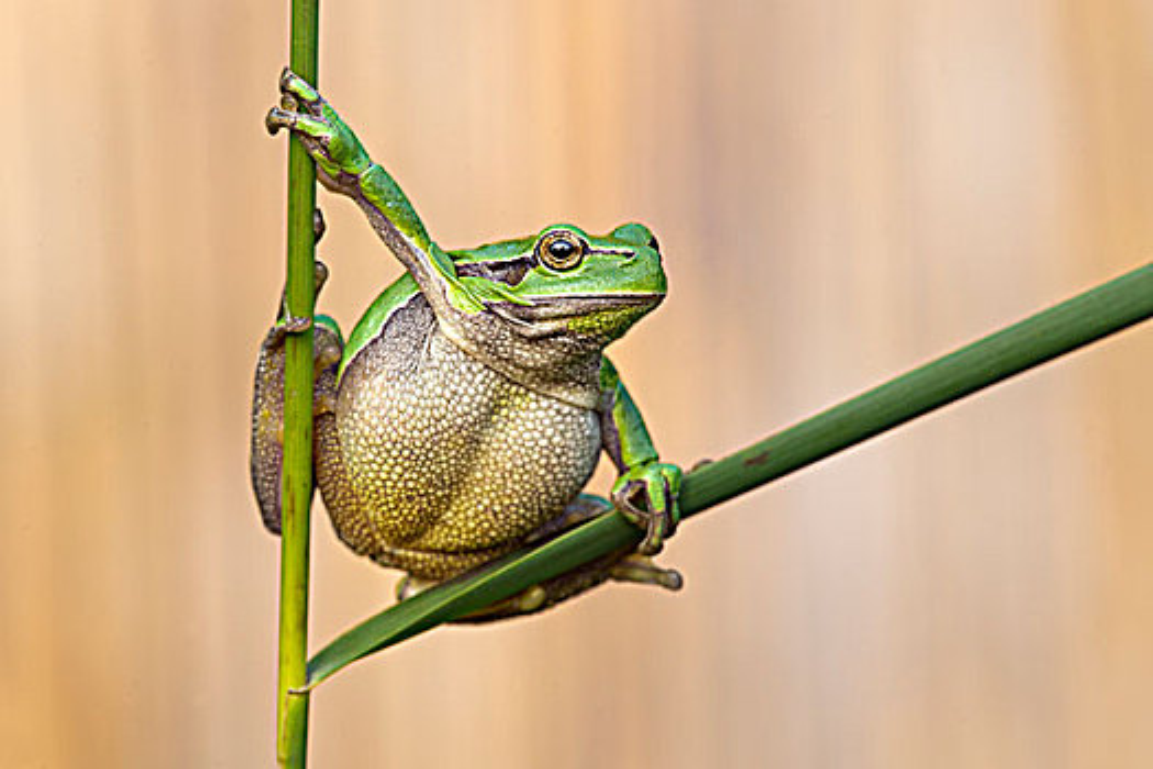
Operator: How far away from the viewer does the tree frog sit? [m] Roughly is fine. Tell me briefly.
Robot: 0.16 m or so.
